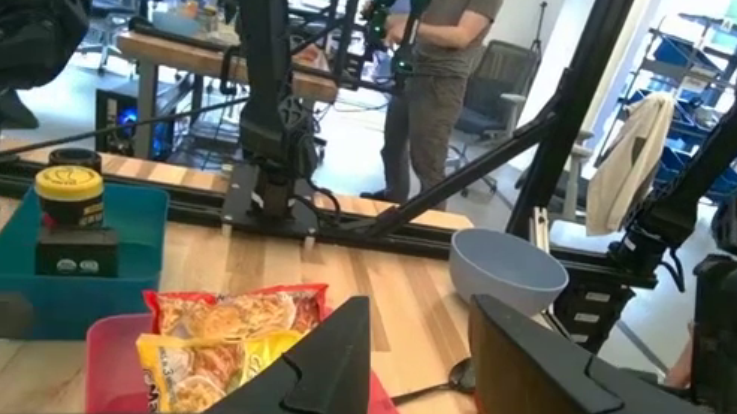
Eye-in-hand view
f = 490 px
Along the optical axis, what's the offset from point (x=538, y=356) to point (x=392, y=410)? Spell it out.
Ten inches
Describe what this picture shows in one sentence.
A robot gripper reaches over a wooden table holding bins of packaged goods, a bowl and a dark utensil, with robot arms and a person in the workspace behind.
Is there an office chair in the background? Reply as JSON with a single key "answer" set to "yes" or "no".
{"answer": "yes"}
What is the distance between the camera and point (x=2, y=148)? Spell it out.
Twenty-six inches
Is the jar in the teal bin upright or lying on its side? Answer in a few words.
Upright
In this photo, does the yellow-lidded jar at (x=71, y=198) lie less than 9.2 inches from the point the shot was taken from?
No
